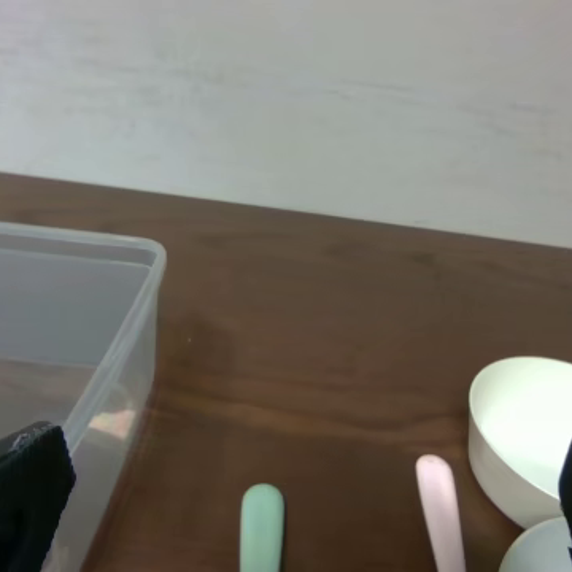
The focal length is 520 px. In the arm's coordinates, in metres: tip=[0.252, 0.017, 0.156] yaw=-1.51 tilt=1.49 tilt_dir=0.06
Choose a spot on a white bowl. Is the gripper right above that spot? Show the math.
White bowl: at (541, 399)
Going straight down, the gripper lands: below the image
Gap right in the image ≈ 0.163 m
Gap up in the image ≈ 0.198 m
Image right, in the arm's axes = (cos(yaw), sin(yaw)) = (cos(-1.51), sin(-1.51)) = (0.061, -0.998)
Image up, in the arm's axes = (-sin(yaw), cos(yaw)) = (0.998, 0.061)
Move = gap right × image right + gap up × image up = 0.163 × (0.061, -0.998) + 0.198 × (0.998, 0.061) = (0.208, -0.151) m
Goal = tip + move = (0.252, 0.017) + (0.208, -0.151) = (0.460, -0.134) m
Length of the move = √(0.208² + (-0.151)²) = 0.257 m
Lined up (within 0.02 m)? 0.257 ≥ 0.02, so no
